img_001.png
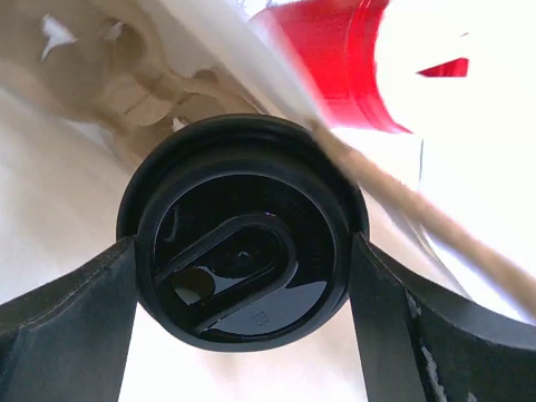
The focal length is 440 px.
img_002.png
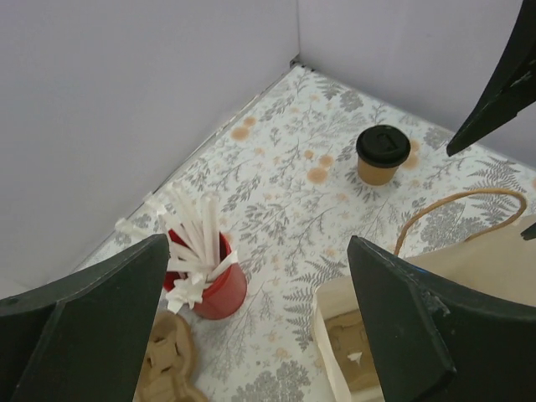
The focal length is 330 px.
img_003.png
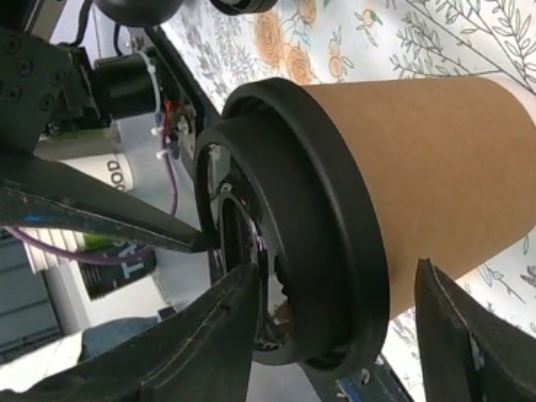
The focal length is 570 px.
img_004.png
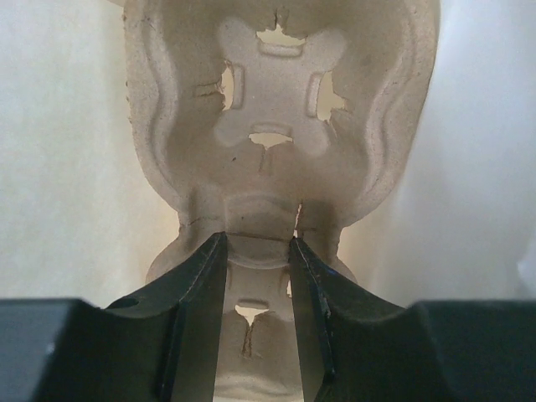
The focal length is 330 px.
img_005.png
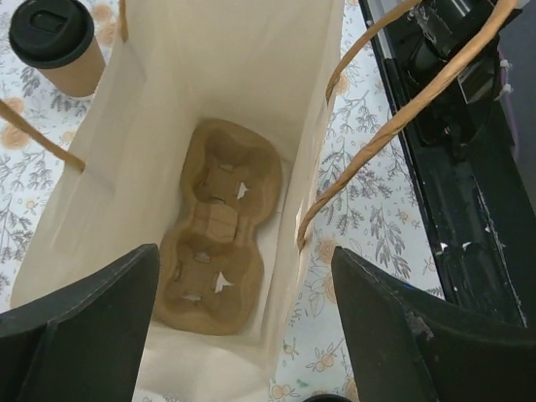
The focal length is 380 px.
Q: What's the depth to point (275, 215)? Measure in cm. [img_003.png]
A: 13.8
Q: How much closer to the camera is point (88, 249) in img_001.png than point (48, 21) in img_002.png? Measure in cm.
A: 7.5
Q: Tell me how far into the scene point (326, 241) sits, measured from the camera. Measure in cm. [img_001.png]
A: 14.4
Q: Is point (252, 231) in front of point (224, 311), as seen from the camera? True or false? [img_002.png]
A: False.
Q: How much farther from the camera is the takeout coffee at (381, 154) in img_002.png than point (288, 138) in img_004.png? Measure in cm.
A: 38.8
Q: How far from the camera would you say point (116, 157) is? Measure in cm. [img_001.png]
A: 33.0
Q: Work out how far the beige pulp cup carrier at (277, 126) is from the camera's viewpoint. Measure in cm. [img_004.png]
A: 14.8
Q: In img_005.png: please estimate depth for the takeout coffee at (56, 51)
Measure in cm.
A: 38.2
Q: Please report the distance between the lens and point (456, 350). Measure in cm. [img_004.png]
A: 3.1
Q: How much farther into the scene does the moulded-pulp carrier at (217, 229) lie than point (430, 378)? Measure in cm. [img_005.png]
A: 31.1
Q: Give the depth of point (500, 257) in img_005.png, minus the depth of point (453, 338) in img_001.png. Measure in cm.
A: 36.2
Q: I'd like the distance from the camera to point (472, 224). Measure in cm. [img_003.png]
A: 16.5
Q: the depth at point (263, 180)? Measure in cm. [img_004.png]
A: 14.1
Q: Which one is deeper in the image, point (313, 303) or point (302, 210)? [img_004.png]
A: point (302, 210)
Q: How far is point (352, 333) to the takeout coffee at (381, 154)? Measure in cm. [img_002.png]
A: 28.7
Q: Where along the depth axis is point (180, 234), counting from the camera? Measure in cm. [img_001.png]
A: 14.1
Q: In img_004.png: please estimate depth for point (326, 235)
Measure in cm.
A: 14.2
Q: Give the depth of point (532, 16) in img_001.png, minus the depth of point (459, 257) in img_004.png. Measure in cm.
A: 17.1
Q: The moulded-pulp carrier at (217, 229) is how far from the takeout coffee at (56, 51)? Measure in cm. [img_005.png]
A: 24.7
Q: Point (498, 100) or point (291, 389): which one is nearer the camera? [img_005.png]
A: point (291, 389)
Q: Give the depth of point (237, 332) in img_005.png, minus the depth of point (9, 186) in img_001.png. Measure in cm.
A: 9.8
